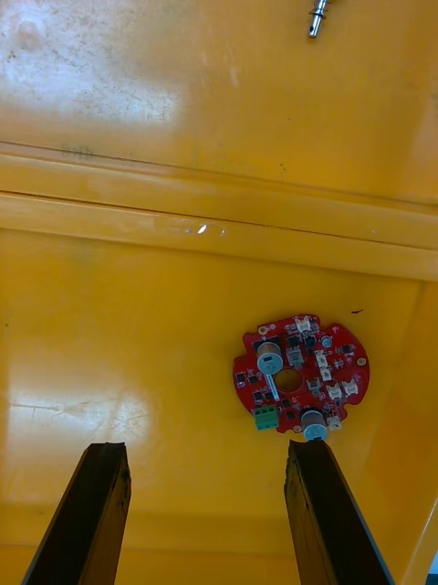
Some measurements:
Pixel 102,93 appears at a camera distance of 0.197 metres.
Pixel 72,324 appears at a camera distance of 0.236 metres.
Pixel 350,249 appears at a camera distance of 0.163 metres.
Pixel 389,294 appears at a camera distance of 0.242 metres.
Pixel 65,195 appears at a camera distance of 0.150 metres.
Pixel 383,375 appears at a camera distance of 0.261 metres.
